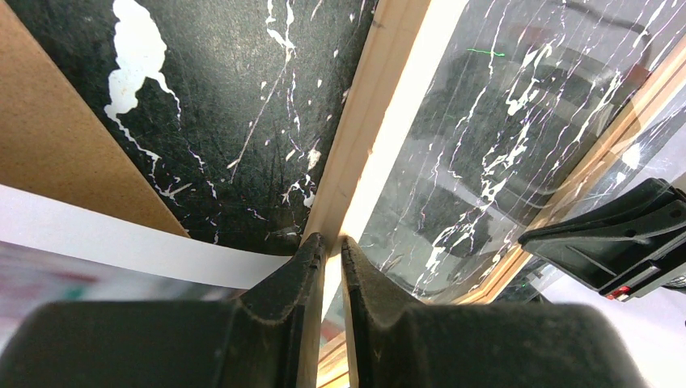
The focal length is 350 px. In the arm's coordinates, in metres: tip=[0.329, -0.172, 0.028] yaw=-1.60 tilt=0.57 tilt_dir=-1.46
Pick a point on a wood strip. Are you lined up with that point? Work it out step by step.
Wood strip: pixel (665, 81)
Spot straight below the gripper: (318, 223)
Gap right in the picture: about 0.357 m
Gap up in the picture: about -0.029 m, ignoring height (the point only appears above the landing spot because of the viewpoint)
Picture right, in the arm's axes = (cos(yaw), sin(yaw)) = (cos(-1.60), sin(-1.60)) = (-0.029, -1.000)
Picture up, in the arm's axes = (-sin(yaw), cos(yaw)) = (1.000, -0.029)
Move = gap right * picture right + gap up * picture up = 0.357 * (-0.029, -1.000) + (-0.029) * (1.000, -0.029) = (-0.039, -0.356) m
Goal = tip + move = (0.329, -0.172) + (-0.039, -0.356) = (0.290, -0.528) m
Distance to move = sqrt((-0.039)^2 + (-0.356)^2) = 0.358 m
Lined up (within 0.02 m)? 0.358 >= 0.02, so no
